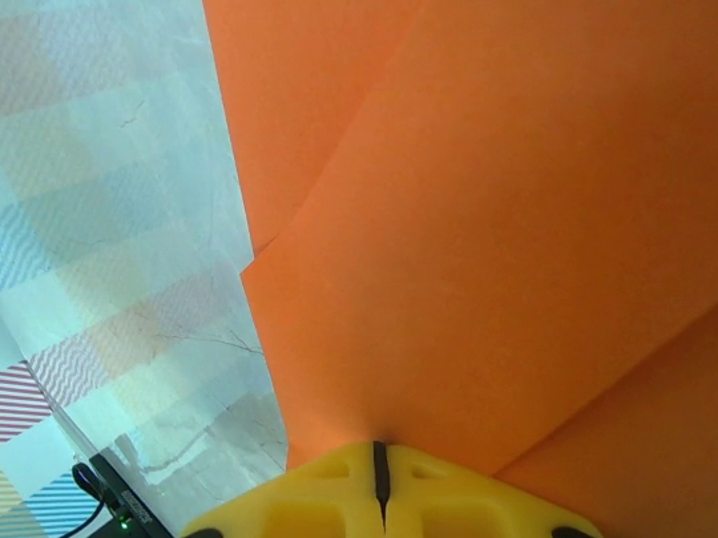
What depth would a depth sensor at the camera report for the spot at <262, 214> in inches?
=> 3 inches
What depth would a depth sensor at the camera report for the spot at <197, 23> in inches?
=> 3 inches
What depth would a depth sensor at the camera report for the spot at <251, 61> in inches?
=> 3 inches
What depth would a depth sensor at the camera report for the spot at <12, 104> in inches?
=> 6 inches
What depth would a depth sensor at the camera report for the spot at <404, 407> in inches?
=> 3 inches
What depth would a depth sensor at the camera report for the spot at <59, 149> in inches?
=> 6 inches
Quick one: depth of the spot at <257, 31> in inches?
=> 3 inches
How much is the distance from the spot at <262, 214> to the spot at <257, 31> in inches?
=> 1 inch
